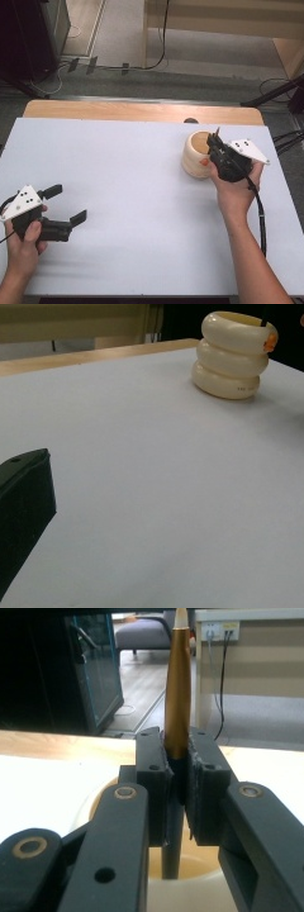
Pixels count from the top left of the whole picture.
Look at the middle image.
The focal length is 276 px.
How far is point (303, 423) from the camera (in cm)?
37.0
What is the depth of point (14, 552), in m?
0.07
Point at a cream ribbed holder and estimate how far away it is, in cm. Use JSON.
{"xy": [232, 355], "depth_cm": 35.5}
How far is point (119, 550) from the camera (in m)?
0.18
